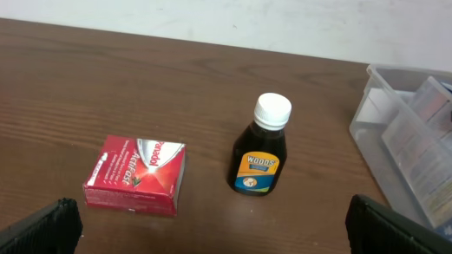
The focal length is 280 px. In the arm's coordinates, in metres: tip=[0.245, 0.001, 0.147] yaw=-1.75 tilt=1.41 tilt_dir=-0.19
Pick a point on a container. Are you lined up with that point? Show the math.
Container: at (446, 211)
Going straight down, the gripper lands: below the image
Error right in the image ≈ 0.217 m
Error up in the image ≈ 0.087 m
Image right, in the arm's axes = (cos(yaw), sin(yaw)) = (cos(-1.75), sin(-1.75)) = (-0.178, -0.984)
Image up, in the arm's axes = (-sin(yaw), cos(yaw)) = (0.984, -0.178)
Move = error right × image right + error up × image up = 0.217 × (-0.178, -0.984) + 0.087 × (0.984, -0.178) = (0.047, -0.229) m
New position = tip + move = (0.245, 0.001) + (0.047, -0.229) = (0.292, -0.228) m
Distance to move = √(0.047² + (-0.229)²) = 0.234 m
Lined up (within 0.02 m)? 0.234 ≥ 0.02, so no
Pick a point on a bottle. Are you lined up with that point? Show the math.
Bottle: at (259, 154)
Going straight down, the gripper lands: below the image
Error right in the image ≈ 0.060 m
Error up in the image ≈ 0.133 m
Image right, in the arm's axes = (cos(yaw), sin(yaw)) = (cos(-1.75), sin(-1.75)) = (-0.178, -0.984)
Image up, in the arm's axes = (-sin(yaw), cos(yaw)) = (0.984, -0.178)
Move = error right × image right + error up × image up = 0.060 × (-0.178, -0.984) + 0.133 × (0.984, -0.178) = (0.120, -0.083) m
New position = tip + move = (0.245, 0.001) + (0.120, -0.083) = (0.365, -0.082) m
Distance to move = √(0.120² + (-0.083)²) = 0.146 m
Lined up (within 0.02 m)? 0.146 ≥ 0.02, so no
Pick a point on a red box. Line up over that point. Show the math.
Red box: at (134, 180)
Going straight down, the gripper lands: below the image
Error right in the image ≈ -0.053 m
Error up in the image ≈ 0.116 m
Image right, in the arm's axes = (cos(yaw), sin(yaw)) = (cos(-1.75), sin(-1.75)) = (-0.178, -0.984)
Image up, in the arm's axes = (-sin(yaw), cos(yaw)) = (0.984, -0.178)
Move = error right × image right + error up × image up = -0.053 × (-0.178, -0.984) + 0.116 × (0.984, -0.178) = (0.124, 0.032) m
New position = tip + move = (0.245, 0.001) + (0.124, 0.032) = (0.369, 0.033) m
Distance to move = √(0.124² + 0.032²) = 0.128 m
Lined up already (within 0.02 m)? 0.128 ≥ 0.02, so no
